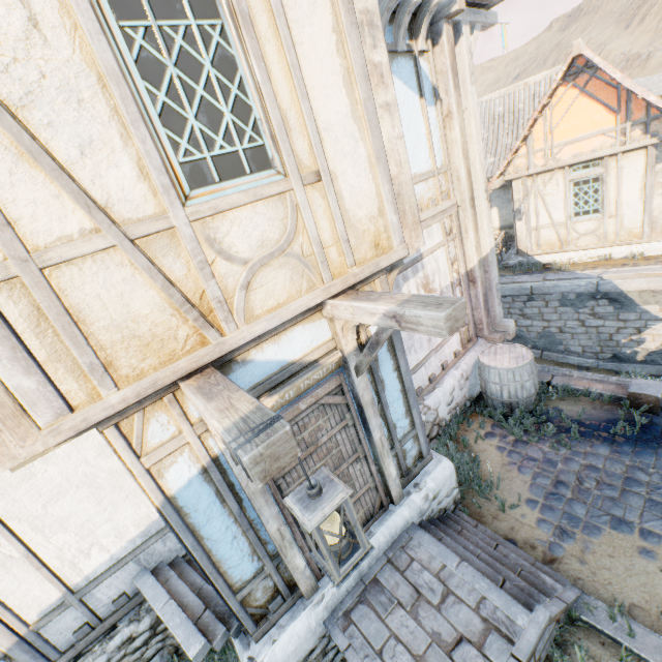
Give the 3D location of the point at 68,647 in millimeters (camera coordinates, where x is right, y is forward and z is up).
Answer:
(-3042, 3840, -3666)

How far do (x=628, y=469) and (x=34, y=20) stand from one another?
7.64m

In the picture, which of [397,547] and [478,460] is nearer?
[397,547]

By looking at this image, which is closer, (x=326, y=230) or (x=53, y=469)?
(x=326, y=230)

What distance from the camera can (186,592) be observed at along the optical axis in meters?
3.80

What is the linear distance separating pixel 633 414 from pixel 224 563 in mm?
6677

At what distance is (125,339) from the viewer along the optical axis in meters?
2.22

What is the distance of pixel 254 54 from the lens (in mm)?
2408

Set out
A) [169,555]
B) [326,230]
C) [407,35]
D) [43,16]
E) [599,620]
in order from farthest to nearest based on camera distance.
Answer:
[407,35] > [169,555] > [599,620] > [326,230] > [43,16]

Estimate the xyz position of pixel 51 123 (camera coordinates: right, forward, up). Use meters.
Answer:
(-1.57, 1.86, 1.17)

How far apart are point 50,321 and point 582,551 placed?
5972 mm

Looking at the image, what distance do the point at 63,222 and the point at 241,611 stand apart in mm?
3718

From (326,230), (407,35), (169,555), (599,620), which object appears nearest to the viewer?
(326,230)

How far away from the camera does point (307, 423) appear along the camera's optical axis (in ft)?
11.1

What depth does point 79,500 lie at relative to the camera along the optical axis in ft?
12.1

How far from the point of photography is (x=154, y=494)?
262 cm

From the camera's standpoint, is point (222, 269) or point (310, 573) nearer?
point (222, 269)

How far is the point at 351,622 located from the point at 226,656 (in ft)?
6.47

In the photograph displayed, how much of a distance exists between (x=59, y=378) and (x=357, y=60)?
340 cm

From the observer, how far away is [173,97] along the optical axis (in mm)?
2184

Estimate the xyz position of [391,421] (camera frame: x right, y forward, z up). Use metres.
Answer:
(0.76, 4.18, -1.14)

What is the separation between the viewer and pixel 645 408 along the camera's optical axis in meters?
5.50

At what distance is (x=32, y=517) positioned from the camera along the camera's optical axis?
347cm
